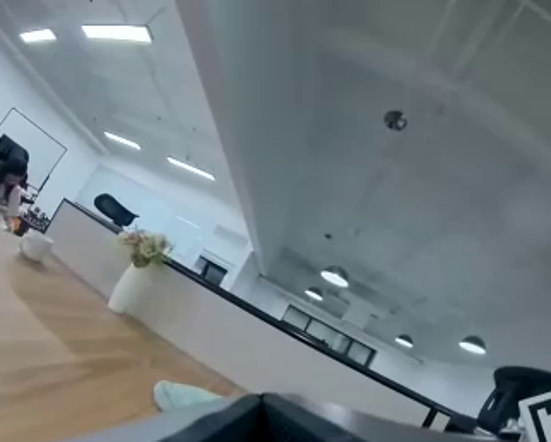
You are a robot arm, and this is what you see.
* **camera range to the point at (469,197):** 2.9 meters
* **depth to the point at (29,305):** 0.4 meters
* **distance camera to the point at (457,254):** 3.8 meters
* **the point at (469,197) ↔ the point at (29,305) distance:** 4.0 meters
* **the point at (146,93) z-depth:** 3.9 meters
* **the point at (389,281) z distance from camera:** 5.4 meters
